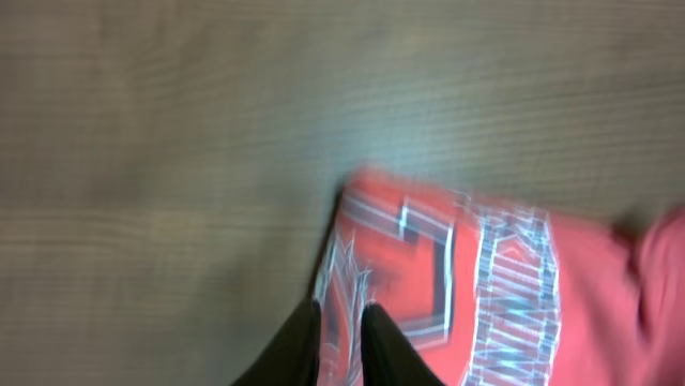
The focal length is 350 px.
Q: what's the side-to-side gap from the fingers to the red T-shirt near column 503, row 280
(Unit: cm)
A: Right by 10.3cm.
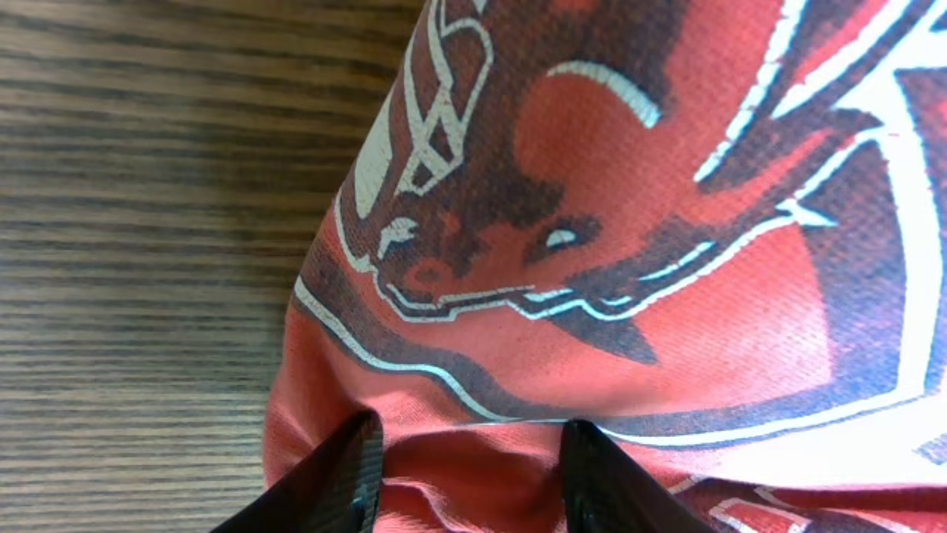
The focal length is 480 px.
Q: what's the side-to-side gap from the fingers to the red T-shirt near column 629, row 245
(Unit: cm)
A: Right by 2.4cm.
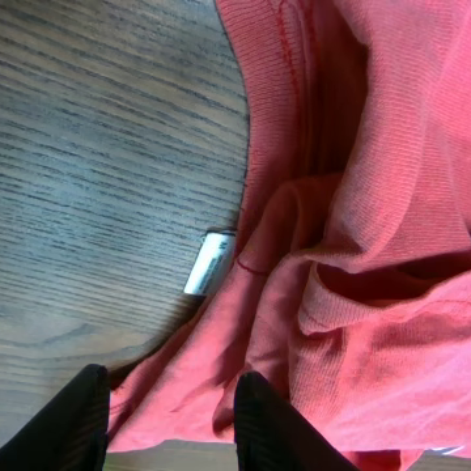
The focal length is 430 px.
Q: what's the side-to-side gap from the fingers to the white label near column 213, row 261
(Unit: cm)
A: Right by 1.5cm.
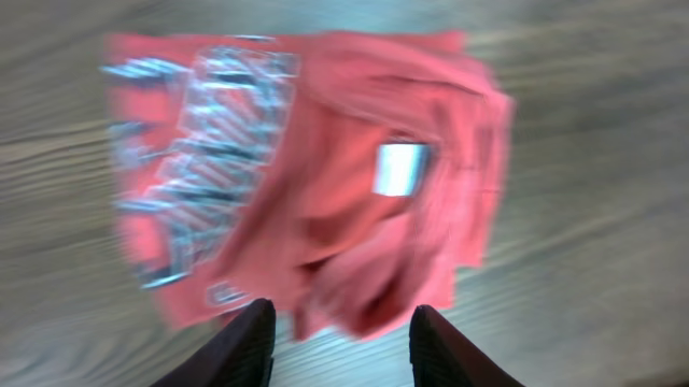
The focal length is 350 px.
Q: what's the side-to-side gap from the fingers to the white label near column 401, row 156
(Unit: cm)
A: Right by 3.1cm.
